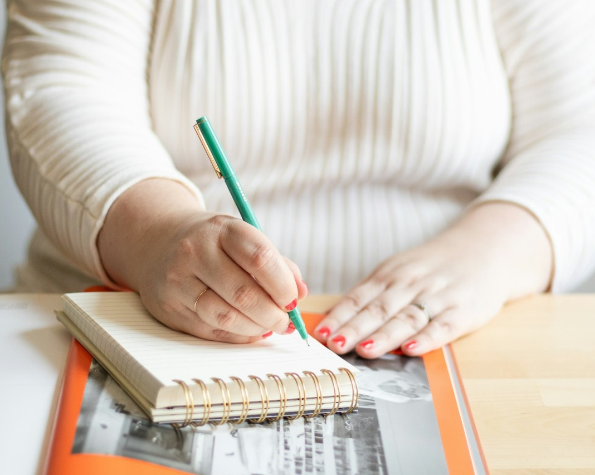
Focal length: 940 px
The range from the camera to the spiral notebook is 45.6 cm.
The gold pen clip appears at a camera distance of 49.7 cm.
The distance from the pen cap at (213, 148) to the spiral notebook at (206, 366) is 11.6 cm.
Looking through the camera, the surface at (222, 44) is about 70.4 cm away.
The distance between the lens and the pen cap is 49.5 cm.
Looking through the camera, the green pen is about 49.7 cm away.
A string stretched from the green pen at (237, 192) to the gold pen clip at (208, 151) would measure 2.7 cm.
